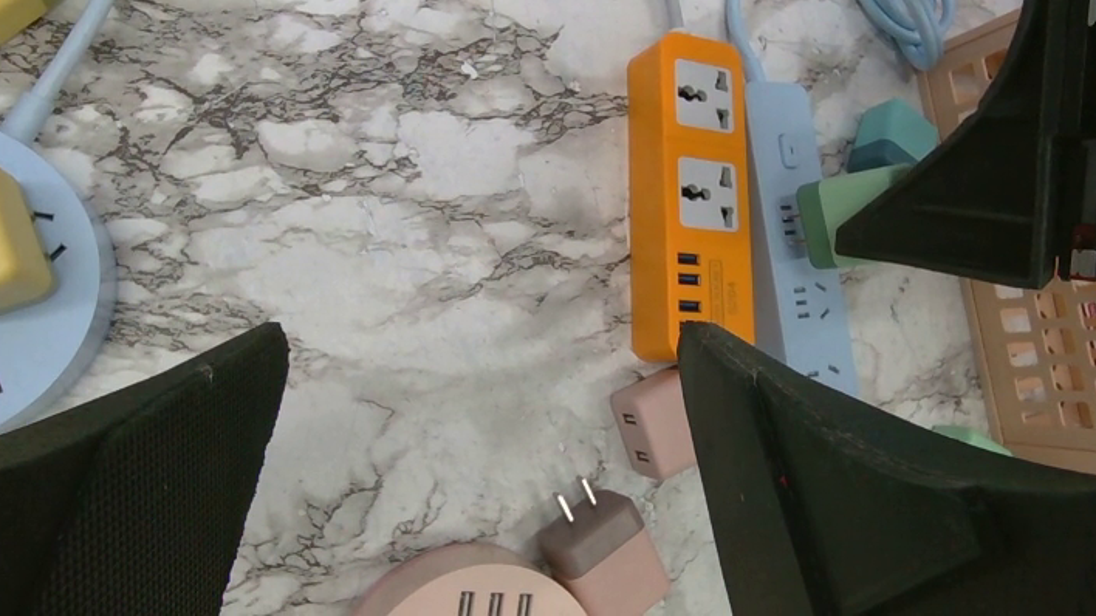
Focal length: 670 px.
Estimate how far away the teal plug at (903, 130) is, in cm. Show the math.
True size ≈ 4.7 cm
Edge pixels: (856, 138), (933, 126)
Size in the image = √((933 - 856)² + (138 - 126)²) = 78 px
Distance = focal length × true size / size in the image = 670 × 4.7 / 78 = 40.4 cm
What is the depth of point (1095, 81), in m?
0.21
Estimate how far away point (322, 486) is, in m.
0.26
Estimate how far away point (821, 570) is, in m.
0.08
